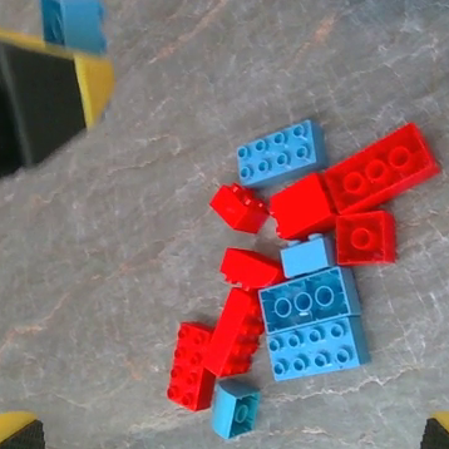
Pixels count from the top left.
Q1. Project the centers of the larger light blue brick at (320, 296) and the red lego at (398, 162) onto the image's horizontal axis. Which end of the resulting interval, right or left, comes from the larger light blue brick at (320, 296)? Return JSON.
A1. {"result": "left"}

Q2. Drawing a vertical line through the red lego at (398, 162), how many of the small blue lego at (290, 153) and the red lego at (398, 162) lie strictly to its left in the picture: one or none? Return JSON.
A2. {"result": "one"}

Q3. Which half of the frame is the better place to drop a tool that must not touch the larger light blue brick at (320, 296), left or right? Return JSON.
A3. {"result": "left"}

